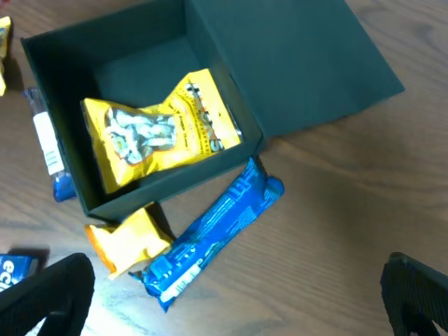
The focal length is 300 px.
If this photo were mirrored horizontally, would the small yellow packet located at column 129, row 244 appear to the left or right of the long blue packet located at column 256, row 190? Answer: right
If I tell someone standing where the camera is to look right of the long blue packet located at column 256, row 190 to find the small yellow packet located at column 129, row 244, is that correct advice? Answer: no
